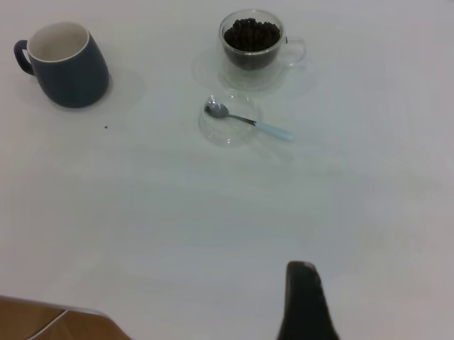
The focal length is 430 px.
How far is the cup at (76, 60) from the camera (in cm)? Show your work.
Real size ≈ 9.1 cm
Endpoints: (38, 82), (98, 48)
Size in the image = √((98 - 38)² + (82 - 48)²) = 69 px
Depth = focal length × real size / size in the image = 430 × 9.1 / 69 = 56.7 cm
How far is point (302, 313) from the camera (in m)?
0.094
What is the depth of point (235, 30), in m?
0.582
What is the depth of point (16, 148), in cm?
57.3
